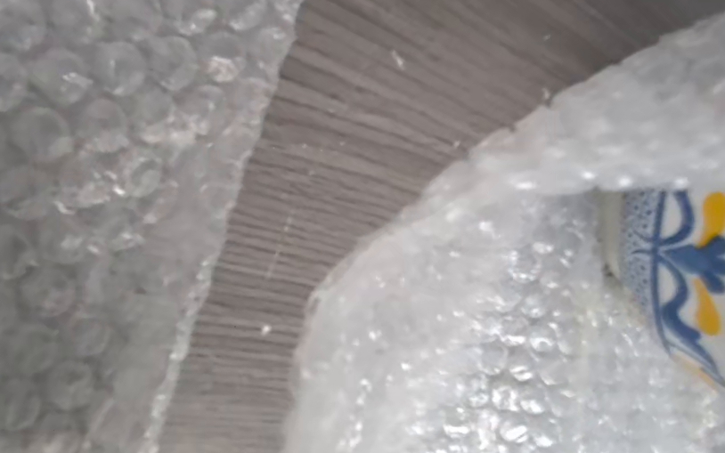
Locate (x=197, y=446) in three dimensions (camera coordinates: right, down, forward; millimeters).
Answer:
(-37, 46, 127)

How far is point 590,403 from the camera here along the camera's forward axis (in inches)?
8.78

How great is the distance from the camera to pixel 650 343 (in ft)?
0.803

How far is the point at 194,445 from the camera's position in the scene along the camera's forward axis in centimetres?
12.6

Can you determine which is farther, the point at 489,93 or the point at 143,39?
the point at 489,93

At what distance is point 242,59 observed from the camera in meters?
0.121

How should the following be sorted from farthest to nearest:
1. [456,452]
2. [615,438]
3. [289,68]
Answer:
[615,438] > [456,452] > [289,68]

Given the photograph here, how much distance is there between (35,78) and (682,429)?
10.84 inches

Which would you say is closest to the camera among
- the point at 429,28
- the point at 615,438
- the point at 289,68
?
the point at 289,68

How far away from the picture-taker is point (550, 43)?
0.625 ft

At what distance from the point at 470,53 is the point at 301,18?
0.055m

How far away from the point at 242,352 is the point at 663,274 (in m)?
0.123

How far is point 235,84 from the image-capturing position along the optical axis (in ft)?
0.396

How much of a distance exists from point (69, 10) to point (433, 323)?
11.6 cm

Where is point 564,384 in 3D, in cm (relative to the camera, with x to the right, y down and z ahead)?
(6.2, 4.9, 21.1)

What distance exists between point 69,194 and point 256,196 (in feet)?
0.135

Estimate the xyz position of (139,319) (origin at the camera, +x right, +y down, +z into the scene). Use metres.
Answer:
(-0.045, 0.017, 0.113)

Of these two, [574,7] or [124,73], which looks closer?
[124,73]

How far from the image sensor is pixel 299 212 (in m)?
0.137

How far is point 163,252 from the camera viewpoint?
0.114m

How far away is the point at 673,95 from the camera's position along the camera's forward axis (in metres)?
0.167

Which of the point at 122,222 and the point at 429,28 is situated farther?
the point at 429,28

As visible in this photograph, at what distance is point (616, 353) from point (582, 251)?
4.4cm
